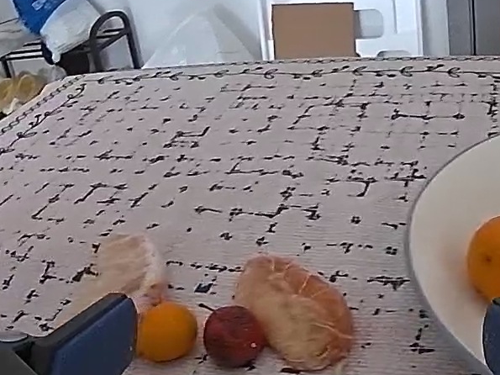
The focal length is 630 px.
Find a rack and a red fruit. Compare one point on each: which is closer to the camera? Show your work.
Rack: pixel (38, 44), depth ≈ 190.7 cm
Red fruit: pixel (233, 335), depth ≈ 24.0 cm
Depths: 24.0 < 190.7
Closer: red fruit
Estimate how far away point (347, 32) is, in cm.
173.7
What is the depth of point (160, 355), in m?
0.246
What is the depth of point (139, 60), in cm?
204.0
